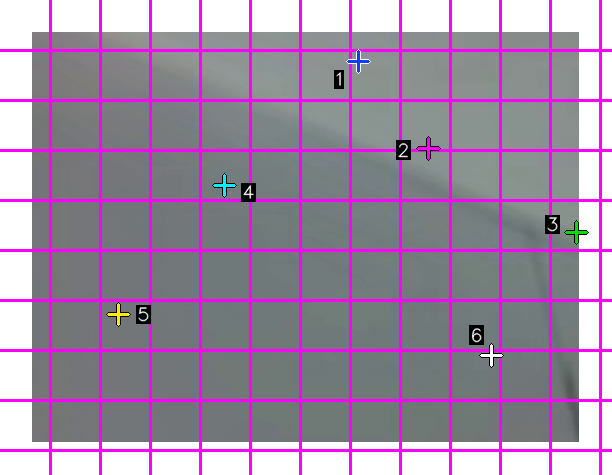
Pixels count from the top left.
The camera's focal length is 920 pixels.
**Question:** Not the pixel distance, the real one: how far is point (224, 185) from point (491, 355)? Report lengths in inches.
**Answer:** 7.5 inches

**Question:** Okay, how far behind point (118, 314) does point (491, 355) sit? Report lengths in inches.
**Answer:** 5.3 inches

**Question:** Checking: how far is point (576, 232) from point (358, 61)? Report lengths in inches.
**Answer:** 9.7 inches

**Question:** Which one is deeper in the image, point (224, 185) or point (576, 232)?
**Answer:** point (576, 232)

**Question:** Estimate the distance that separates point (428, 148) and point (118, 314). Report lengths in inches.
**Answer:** 9.8 inches

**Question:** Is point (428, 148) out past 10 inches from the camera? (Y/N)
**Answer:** Y

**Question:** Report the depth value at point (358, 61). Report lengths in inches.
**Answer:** 20.3 inches

